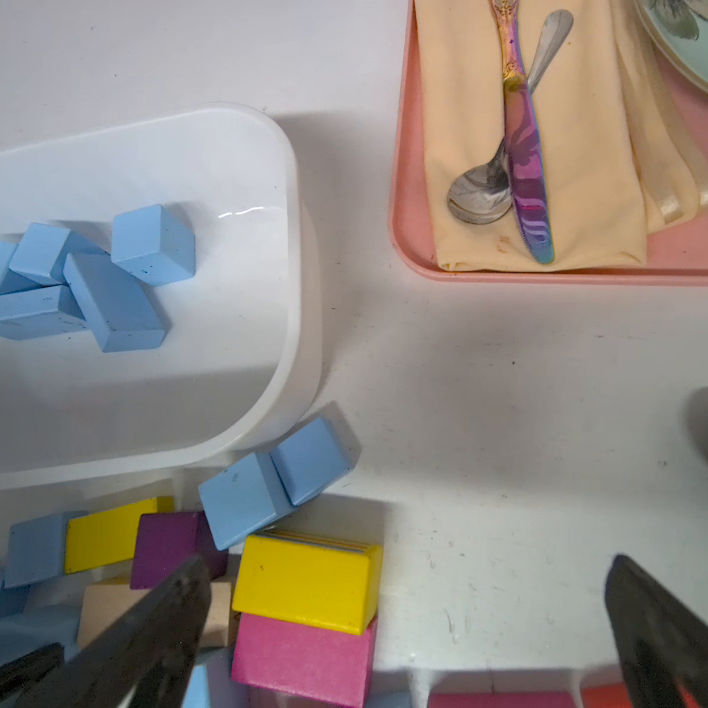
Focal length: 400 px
Input: L/R offset to the blue cube at column 243, row 497 from the tips? (Unit: cm)
Output: Left: 7.5 centimeters
Input: L/R offset to the pink block at column 299, row 659 from the tips? (Unit: cm)
Output: Left: 4.7 centimeters
Input: L/R offset to the blue block at column 153, row 242 from the tips? (Unit: cm)
Output: Left: 14.3 centimeters
